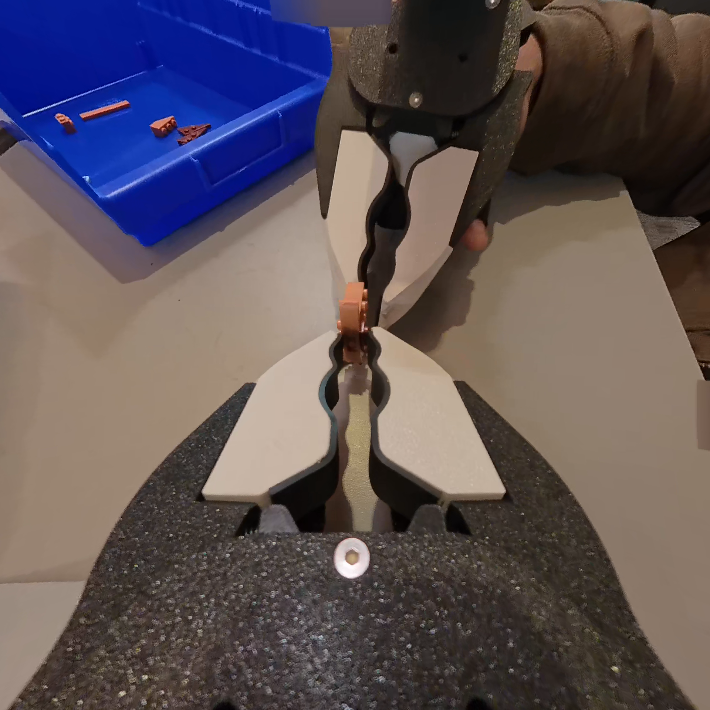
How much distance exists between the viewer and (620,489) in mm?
148

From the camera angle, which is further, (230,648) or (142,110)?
(142,110)

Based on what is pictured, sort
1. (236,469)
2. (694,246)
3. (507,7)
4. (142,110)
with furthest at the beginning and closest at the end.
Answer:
(142,110) → (694,246) → (507,7) → (236,469)

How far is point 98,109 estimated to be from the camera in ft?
1.00

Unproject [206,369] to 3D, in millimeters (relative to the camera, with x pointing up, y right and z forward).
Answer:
(-9, -89, 178)

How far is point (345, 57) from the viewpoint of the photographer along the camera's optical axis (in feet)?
0.45

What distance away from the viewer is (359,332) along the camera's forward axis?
0.13 meters

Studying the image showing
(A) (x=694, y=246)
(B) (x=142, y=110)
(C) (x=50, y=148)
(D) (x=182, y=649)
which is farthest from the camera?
(B) (x=142, y=110)

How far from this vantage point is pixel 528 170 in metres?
0.25

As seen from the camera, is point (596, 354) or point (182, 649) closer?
point (182, 649)

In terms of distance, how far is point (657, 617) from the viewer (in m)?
0.12

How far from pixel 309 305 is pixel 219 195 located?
123 mm

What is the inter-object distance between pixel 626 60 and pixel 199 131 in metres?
0.34

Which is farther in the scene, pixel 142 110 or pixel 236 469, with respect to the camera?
pixel 142 110

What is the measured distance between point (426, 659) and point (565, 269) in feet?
0.82

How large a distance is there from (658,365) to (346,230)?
0.20m

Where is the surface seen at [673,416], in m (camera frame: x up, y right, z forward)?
(-0.034, 0.177, 0.165)

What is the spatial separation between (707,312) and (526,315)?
0.513 feet

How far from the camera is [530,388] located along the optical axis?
0.567ft

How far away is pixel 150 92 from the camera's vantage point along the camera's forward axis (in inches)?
13.08

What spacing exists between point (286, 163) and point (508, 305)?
226mm

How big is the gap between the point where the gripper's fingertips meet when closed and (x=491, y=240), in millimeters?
157

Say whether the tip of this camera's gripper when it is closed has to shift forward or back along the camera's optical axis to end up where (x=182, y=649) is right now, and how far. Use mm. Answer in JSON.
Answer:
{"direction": "back", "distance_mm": 104}

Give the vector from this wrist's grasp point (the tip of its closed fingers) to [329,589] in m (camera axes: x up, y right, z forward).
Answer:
(-0.046, -0.003, -0.098)

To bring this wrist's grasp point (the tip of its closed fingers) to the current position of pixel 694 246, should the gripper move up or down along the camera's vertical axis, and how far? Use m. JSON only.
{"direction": "up", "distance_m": 0.089}

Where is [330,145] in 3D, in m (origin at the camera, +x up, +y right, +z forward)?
(0.102, -0.012, 0.146)

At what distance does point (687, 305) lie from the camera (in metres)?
0.24
